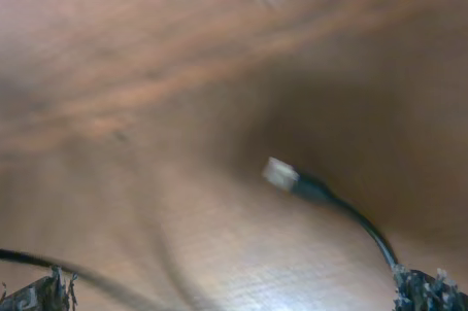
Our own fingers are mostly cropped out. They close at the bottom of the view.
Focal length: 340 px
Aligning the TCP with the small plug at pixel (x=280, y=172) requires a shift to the right.
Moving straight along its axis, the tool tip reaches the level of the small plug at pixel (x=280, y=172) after 4.1 inches.
